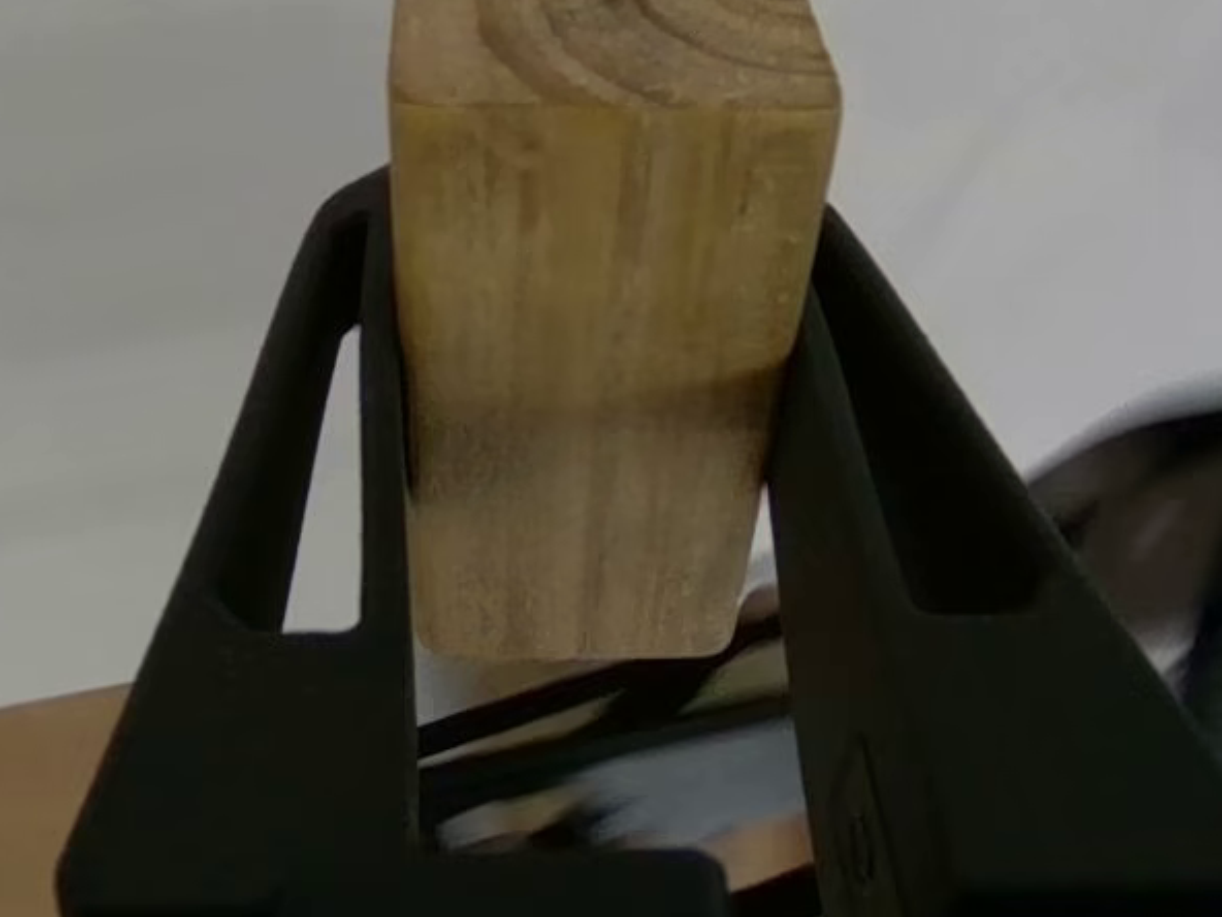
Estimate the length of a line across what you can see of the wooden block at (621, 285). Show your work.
Actual span ≈ 2.9 cm
Edges: (397, 285), (804, 285)
Apparent span = 804 − 397 = 407 px
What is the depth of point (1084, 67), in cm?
26.7
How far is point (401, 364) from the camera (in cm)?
9.9
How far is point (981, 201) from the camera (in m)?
0.281
